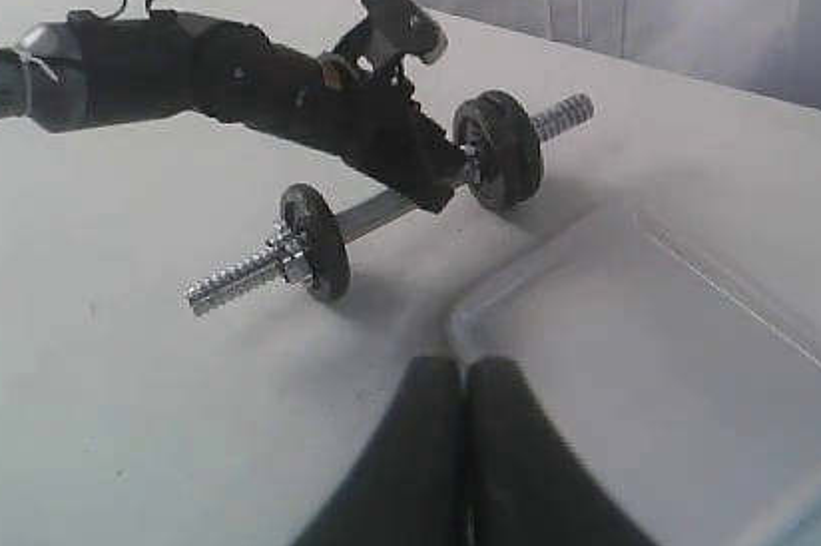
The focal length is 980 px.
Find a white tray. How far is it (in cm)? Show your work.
Location: (716, 417)
Edges: (539, 248), (816, 506)
Size in pixels = sqrt((816 - 539)**2 + (506 - 248)**2) = 379 px
Actual size ~ 26.6 cm
Depth = focal length * actual size / size in pixels = 980 * 26.6 / 379 = 68.8 cm
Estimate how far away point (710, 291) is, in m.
0.720
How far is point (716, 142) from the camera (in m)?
0.835
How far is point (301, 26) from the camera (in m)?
1.046
